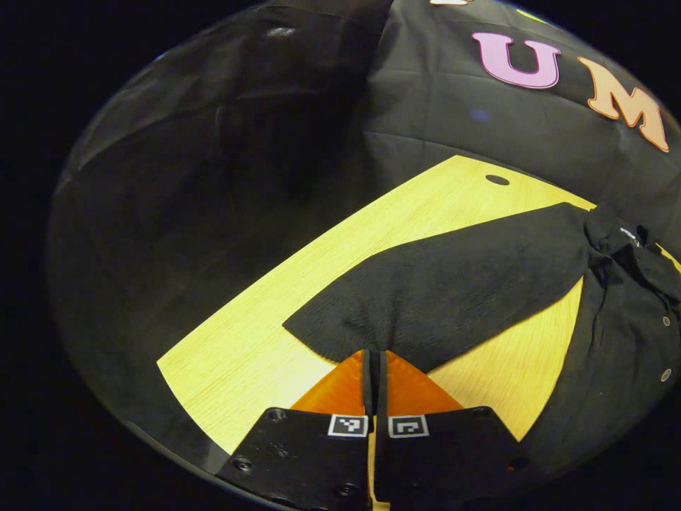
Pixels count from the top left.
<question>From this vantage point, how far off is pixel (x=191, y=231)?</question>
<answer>The depth is 36.6 centimeters.</answer>
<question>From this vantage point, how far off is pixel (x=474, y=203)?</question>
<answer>The depth is 26.1 centimeters.</answer>
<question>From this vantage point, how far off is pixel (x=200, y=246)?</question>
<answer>The depth is 39.5 centimeters.</answer>
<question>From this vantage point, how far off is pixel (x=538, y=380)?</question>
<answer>The depth is 8.3 centimeters.</answer>
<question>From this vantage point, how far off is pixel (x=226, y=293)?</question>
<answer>The depth is 48.0 centimeters.</answer>
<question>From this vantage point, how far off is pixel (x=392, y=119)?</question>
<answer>The depth is 66.4 centimeters.</answer>
